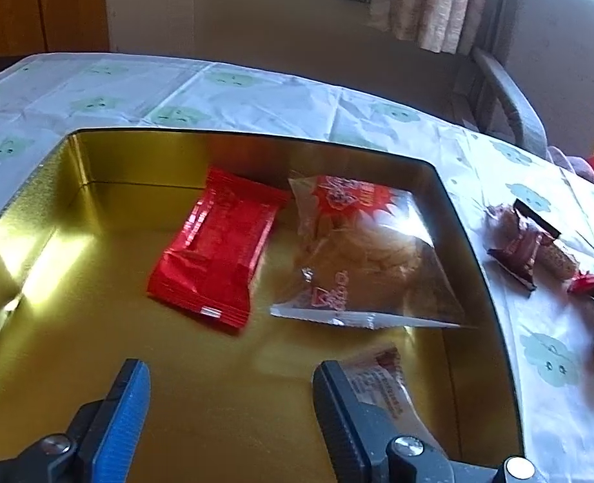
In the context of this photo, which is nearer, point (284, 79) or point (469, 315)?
point (469, 315)

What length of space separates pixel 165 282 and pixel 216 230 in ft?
0.160

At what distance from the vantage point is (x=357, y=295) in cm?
20.5

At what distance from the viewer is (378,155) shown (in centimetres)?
27.6

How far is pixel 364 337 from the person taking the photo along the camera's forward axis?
0.226 metres

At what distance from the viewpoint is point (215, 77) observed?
473mm

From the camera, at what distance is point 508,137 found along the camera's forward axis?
96.3cm

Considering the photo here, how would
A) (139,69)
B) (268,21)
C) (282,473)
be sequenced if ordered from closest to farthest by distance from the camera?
(282,473), (139,69), (268,21)

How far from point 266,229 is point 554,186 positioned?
40.2 centimetres

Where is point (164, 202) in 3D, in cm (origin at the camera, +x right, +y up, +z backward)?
(-9.9, 3.0, -28.6)

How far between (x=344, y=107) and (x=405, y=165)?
20.2 centimetres

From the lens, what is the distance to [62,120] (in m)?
0.365

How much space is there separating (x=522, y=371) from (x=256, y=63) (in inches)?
55.74

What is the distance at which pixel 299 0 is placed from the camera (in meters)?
1.194

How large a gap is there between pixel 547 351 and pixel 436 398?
117 millimetres

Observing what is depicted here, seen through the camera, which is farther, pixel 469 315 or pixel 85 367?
pixel 469 315

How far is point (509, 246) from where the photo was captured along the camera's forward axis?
29.1 centimetres

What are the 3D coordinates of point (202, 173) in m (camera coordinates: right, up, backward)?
(-0.070, 0.052, -0.291)

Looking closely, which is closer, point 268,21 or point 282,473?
point 282,473

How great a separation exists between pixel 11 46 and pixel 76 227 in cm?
121.2

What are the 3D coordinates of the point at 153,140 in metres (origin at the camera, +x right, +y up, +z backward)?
(-0.103, 0.075, -0.270)

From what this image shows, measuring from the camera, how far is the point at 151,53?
57.46 inches

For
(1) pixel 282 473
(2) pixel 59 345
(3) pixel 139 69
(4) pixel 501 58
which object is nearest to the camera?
(1) pixel 282 473
